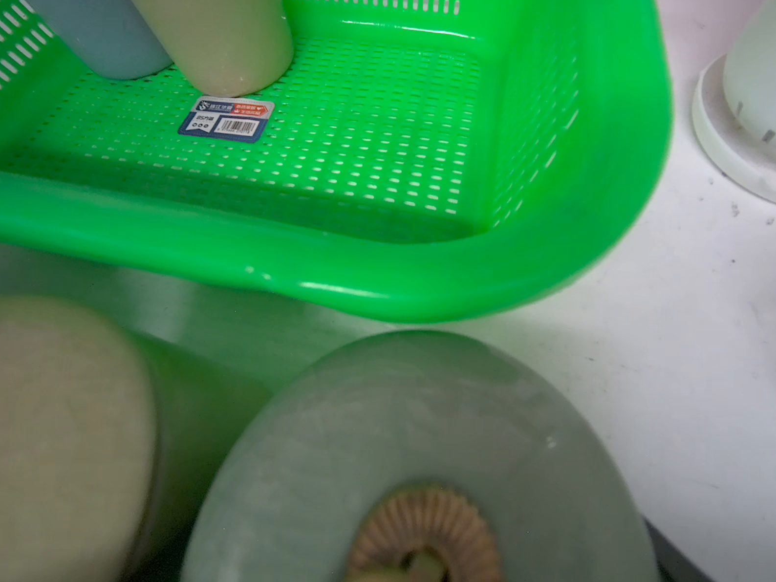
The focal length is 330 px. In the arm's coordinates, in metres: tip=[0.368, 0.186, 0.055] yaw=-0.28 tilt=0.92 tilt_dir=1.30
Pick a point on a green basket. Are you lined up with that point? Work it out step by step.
Green basket: at (452, 166)
Going straight down, the gripper lands at: (418, 469)
Gap right in the image ≈ 0.020 m
Gap up in the image ≈ 0.149 m
Image right, in the arm's axes = (cos(yaw), sin(yaw)) = (cos(-0.28), sin(-0.28)) = (0.961, -0.276)
Image up, in the arm's axes = (-sin(yaw), cos(yaw)) = (0.276, 0.961)
Move = gap right * image right + gap up * image up = 0.020 * (0.961, -0.276) + 0.149 * (0.276, 0.961) = (0.060, 0.138) m
Goal = tip + move = (0.368, 0.186) + (0.060, 0.138) = (0.428, 0.324) m
Length of the move = sqrt(0.060^2 + 0.138^2) = 0.150 m
Lined up (within 0.02 m)? 0.150 >= 0.02, so no
